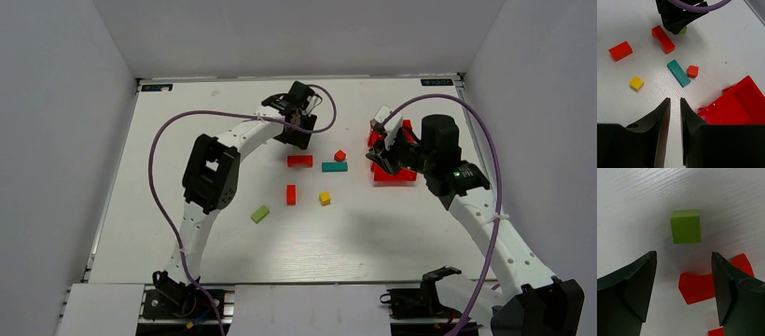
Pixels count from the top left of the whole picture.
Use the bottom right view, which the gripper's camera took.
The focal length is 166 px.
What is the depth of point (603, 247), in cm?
17.9
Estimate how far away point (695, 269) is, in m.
0.186
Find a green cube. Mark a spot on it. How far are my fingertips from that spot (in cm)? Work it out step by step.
Where the fingertips would meet: at (683, 255), depth ≈ 14.9 cm
Green cube: at (686, 226), depth ≈ 14.2 cm
Ahead = object depth - fingertip depth = 14.2 - 14.9 = -0.7 cm
Right of the fingertips ≈ 0.3 cm
Down from the fingertips ≈ -2.5 cm
Distance = √(ahead² + right² + down²) = √((-0.7)² + 0.3² + (-2.5)²) = 2.6 cm
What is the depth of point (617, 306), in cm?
7.2
